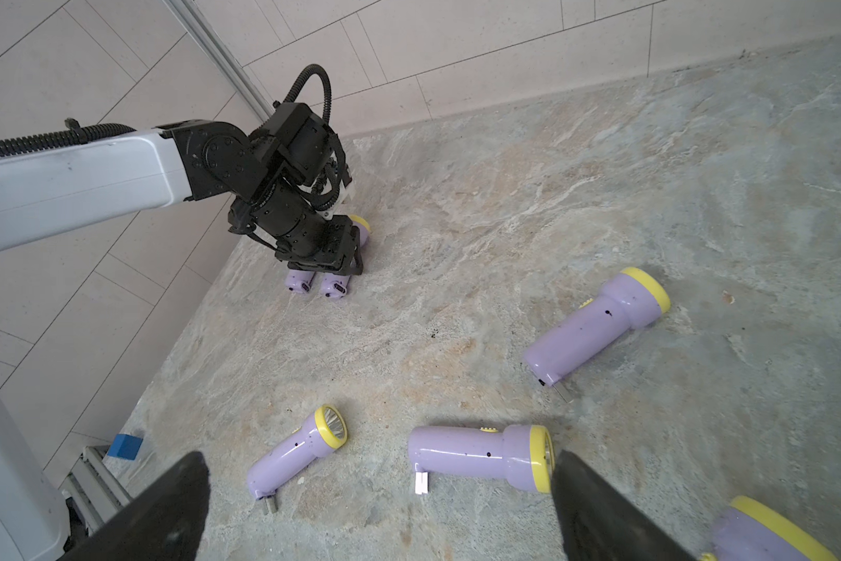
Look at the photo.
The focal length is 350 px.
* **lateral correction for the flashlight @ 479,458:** Right.
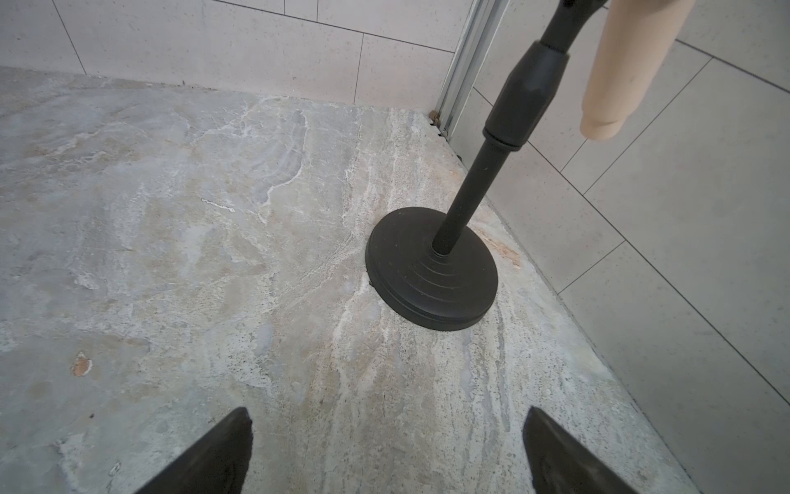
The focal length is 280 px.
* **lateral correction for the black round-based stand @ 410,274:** Right.
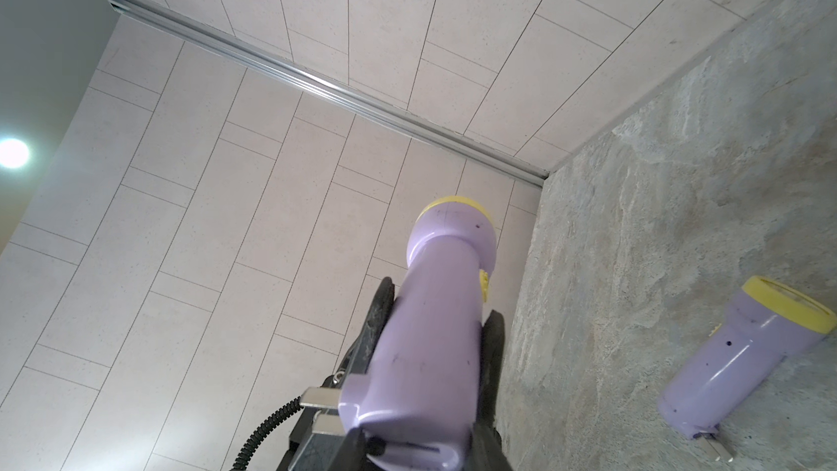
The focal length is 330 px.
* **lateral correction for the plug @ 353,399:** Left.
